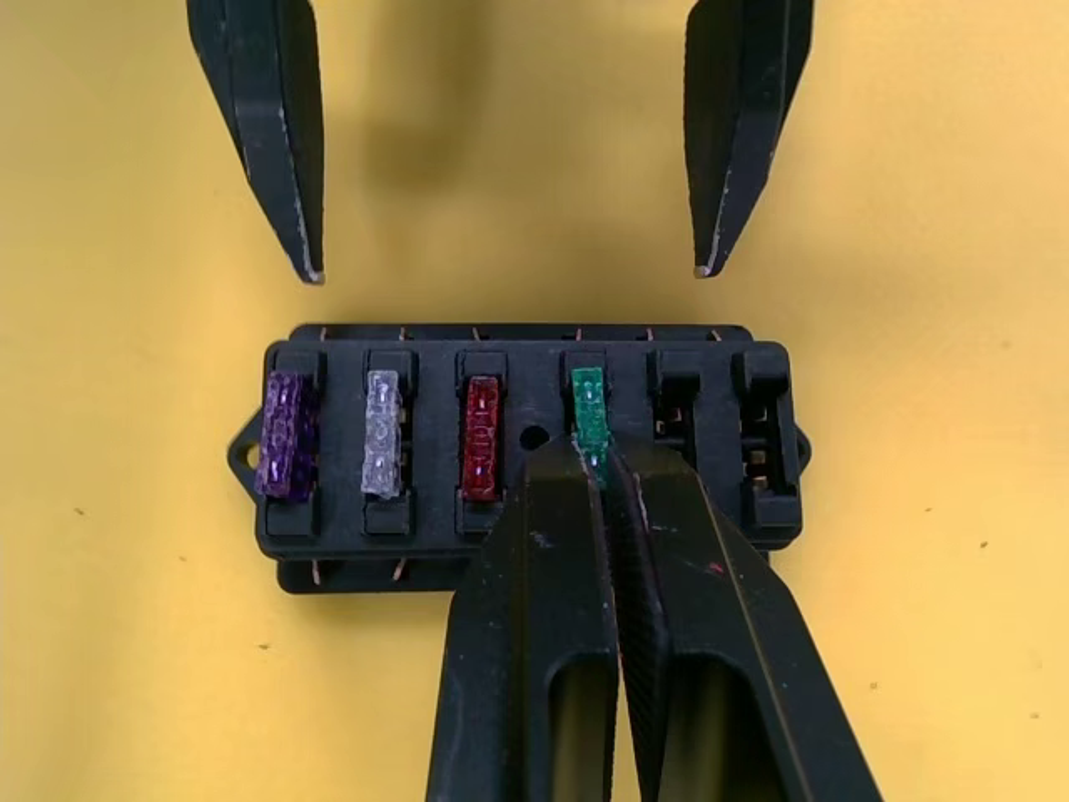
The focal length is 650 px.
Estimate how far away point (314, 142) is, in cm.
11.3
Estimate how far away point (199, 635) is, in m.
0.122
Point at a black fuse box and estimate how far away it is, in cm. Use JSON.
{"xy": [438, 455], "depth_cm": 10.7}
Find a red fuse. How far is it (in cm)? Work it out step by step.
Pixel: (480, 438)
Edge pixels: (478, 502), (482, 376)
Span in the image = √((482 − 478)² + (502 − 376)²) = 126 px
Physical span ≈ 2.0 cm
Depth = focal length × physical span / span in the image = 650 × 2.0 / 126 = 10.3 cm
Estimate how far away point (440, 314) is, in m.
0.137
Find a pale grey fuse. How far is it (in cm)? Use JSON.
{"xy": [381, 435], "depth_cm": 10.3}
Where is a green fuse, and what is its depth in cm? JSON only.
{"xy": [585, 406], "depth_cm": 10.5}
